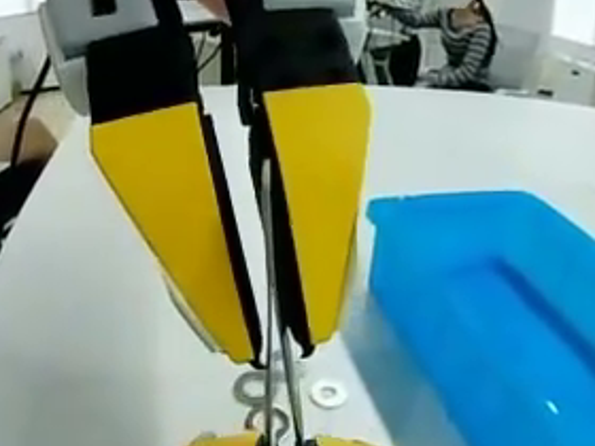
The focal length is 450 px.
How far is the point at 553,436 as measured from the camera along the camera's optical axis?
0.11m

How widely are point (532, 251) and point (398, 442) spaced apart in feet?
0.52

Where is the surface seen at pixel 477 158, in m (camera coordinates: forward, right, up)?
(0.475, 0.202, 0.074)

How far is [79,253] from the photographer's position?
26.3cm

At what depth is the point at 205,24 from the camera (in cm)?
72.3

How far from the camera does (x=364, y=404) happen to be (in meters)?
0.18

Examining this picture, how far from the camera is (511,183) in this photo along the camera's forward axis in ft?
1.36

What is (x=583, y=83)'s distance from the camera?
253.1 centimetres

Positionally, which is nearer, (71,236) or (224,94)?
(71,236)

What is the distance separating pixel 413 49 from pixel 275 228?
257.4 cm

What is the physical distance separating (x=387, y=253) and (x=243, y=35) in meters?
0.15

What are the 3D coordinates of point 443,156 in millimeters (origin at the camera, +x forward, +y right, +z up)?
(468, 158, 73)

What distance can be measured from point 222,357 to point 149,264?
0.292 ft

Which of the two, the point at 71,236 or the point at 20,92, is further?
the point at 20,92

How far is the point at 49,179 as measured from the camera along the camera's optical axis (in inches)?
14.23

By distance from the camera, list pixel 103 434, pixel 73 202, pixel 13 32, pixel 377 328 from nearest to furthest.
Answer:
pixel 103 434 < pixel 377 328 < pixel 73 202 < pixel 13 32

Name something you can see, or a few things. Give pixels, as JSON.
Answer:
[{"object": "tweezers", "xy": [283, 391]}]

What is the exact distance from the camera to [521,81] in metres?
2.17
